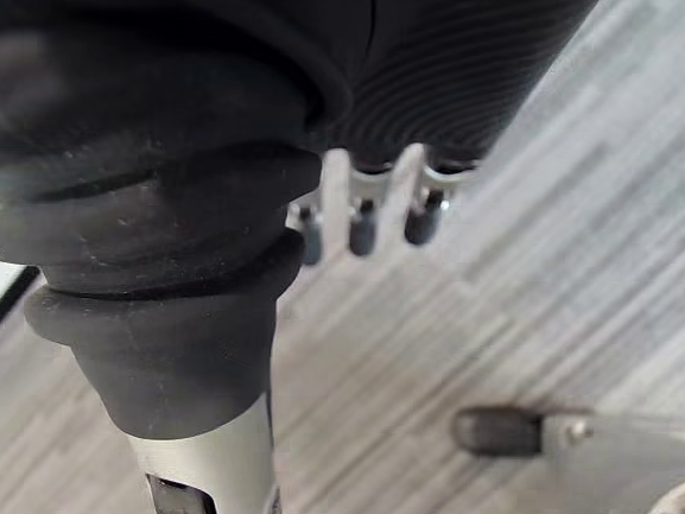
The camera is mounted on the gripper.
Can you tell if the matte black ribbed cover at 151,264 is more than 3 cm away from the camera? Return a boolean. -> True
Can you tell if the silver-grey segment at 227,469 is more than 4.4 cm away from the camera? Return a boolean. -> True
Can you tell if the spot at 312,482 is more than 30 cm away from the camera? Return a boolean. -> True
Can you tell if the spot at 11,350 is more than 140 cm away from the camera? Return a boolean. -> False
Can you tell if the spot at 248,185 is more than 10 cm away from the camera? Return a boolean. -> False
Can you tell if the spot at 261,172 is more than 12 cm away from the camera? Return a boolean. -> False
